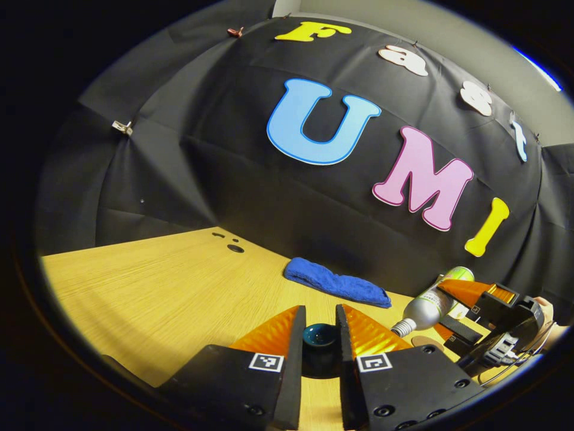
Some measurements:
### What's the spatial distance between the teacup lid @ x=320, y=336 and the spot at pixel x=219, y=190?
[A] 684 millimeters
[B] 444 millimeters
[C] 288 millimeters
A

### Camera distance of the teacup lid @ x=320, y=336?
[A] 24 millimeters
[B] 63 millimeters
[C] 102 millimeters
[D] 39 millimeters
C

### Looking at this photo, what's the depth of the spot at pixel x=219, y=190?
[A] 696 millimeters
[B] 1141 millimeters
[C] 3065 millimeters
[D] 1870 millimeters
A

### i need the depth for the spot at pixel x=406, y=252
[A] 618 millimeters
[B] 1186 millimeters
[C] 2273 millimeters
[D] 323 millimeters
A

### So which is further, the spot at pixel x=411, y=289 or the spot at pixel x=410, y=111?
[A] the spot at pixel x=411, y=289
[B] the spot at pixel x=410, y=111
A

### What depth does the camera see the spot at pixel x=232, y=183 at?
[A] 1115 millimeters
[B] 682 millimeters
B

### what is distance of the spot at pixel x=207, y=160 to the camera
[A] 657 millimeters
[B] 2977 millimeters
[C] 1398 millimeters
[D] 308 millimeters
A

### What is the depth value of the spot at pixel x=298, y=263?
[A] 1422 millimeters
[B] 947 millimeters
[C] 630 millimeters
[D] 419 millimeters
C

